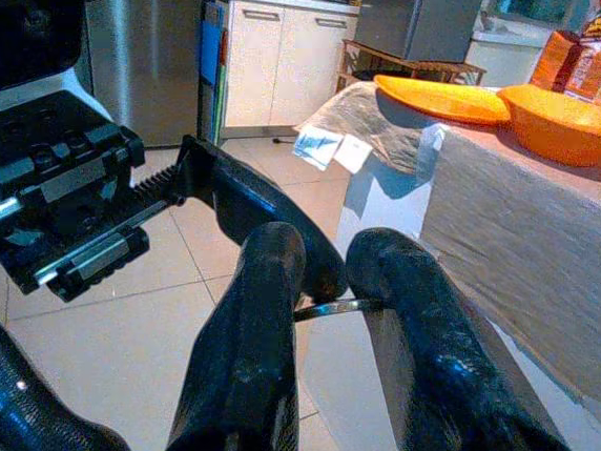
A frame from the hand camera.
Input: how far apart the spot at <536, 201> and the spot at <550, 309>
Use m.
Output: 0.128 m
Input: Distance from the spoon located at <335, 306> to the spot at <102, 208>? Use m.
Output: 0.087 m
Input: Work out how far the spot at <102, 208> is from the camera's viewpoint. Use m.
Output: 0.136 m
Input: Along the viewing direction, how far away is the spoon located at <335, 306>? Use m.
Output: 0.092 m
